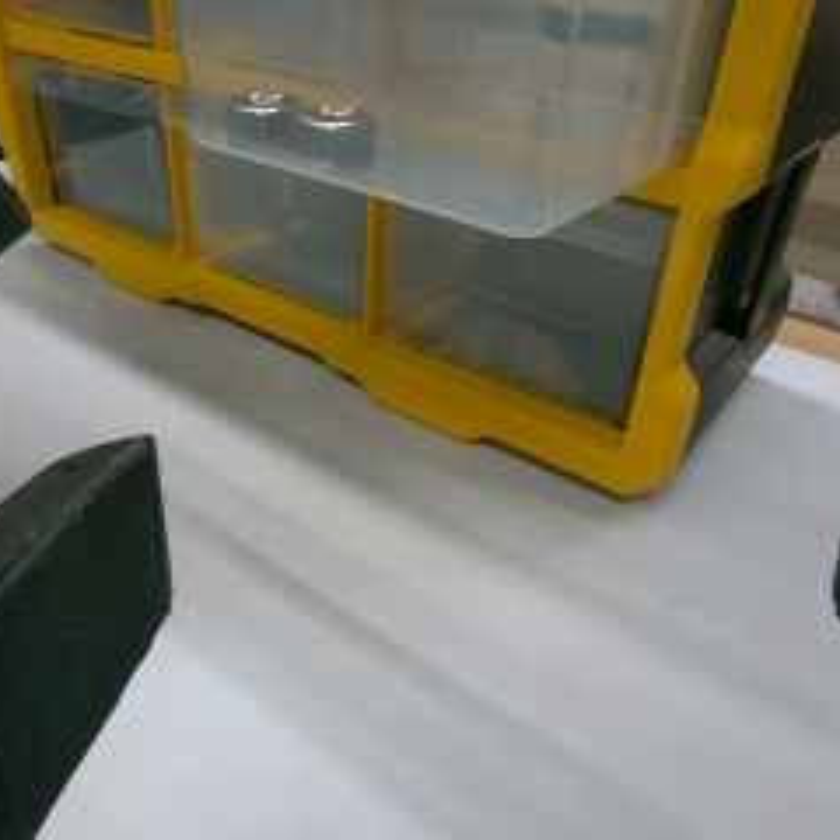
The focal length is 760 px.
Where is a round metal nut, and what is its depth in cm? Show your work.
Pixel: (337, 127)
Opposite edges: (337, 106), (337, 166)
Span in pixels = 166 - 106 = 60 px
Actual span ≈ 1.4 cm
Depth = focal length * actual span / span in pixels = 760 * 1.4 / 60 = 17.7 cm
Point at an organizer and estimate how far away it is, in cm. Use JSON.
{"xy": [467, 187], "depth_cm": 16.7}
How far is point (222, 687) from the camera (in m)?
0.197
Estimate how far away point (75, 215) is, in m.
0.419
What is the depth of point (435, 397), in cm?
29.7
